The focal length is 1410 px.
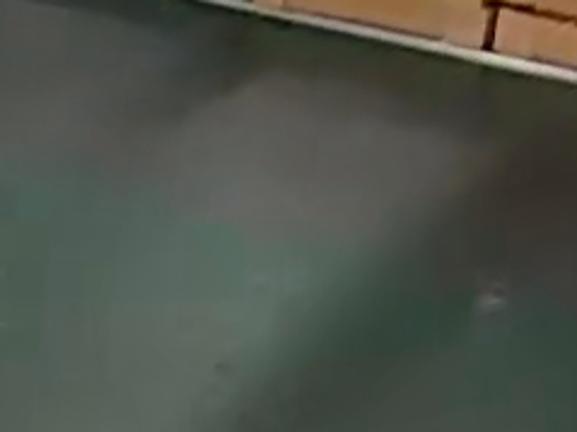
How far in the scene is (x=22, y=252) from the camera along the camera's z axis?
984 mm

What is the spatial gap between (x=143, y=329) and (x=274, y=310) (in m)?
0.097

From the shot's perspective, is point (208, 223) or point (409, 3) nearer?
point (208, 223)

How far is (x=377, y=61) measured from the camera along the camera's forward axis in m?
1.205

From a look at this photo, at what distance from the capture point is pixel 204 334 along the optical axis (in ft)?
3.318

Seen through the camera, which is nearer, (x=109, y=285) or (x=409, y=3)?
(x=109, y=285)

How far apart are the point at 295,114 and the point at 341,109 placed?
38 millimetres

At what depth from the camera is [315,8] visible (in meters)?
1.244

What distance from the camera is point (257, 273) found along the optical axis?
101.8 centimetres

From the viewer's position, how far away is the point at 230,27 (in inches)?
51.60

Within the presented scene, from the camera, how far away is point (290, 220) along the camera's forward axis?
3.284ft

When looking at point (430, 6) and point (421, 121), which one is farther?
point (430, 6)

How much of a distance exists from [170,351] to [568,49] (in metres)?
0.394

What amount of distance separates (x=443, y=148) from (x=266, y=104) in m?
0.170

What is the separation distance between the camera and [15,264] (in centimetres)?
98.5

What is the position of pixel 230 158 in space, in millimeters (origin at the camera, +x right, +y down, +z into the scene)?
(-42, -42, 1031)

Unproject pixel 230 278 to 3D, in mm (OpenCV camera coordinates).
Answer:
(-41, 45, 1011)

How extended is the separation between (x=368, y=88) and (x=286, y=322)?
22.1cm

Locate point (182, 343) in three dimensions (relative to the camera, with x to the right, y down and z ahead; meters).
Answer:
(-0.076, 0.092, 1.012)

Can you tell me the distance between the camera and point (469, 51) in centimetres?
117.1
